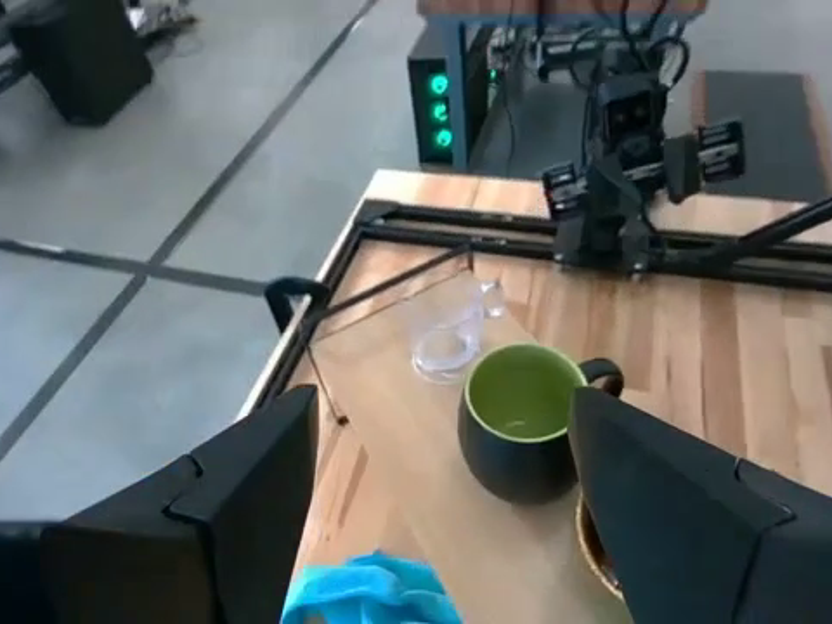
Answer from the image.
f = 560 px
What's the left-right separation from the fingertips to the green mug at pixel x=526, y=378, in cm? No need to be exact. 8 centimetres right
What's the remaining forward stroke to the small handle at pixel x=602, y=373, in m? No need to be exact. 0.27 metres
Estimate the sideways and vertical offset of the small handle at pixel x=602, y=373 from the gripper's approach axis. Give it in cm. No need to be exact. 13 centimetres right and 12 centimetres down
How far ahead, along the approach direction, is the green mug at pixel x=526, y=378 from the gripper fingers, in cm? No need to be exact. 29 centimetres
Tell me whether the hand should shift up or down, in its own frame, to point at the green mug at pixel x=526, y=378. down
